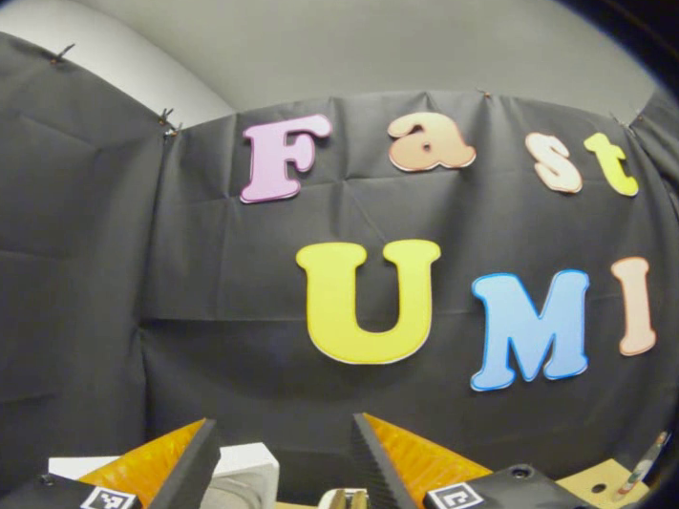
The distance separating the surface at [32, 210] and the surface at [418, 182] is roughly 104 cm.
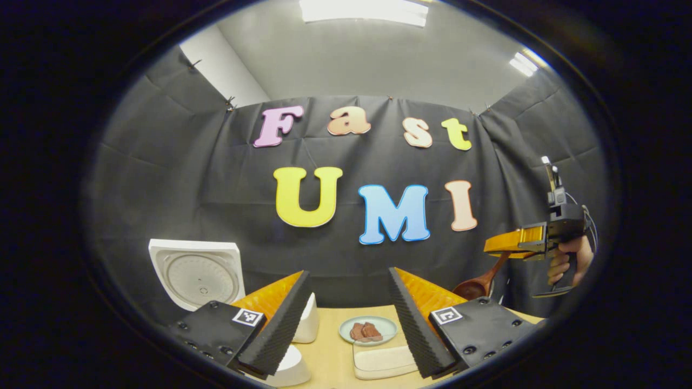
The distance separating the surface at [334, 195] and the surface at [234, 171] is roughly 63 cm.
